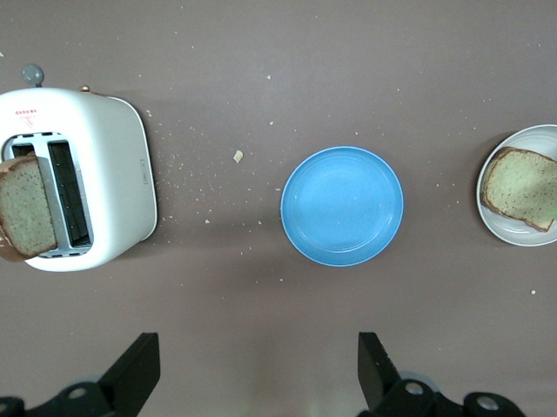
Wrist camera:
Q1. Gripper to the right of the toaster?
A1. Yes.

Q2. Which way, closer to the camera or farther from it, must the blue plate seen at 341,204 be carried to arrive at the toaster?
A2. closer

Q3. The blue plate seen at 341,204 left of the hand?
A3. No.

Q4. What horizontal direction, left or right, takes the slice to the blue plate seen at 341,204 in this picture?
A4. right

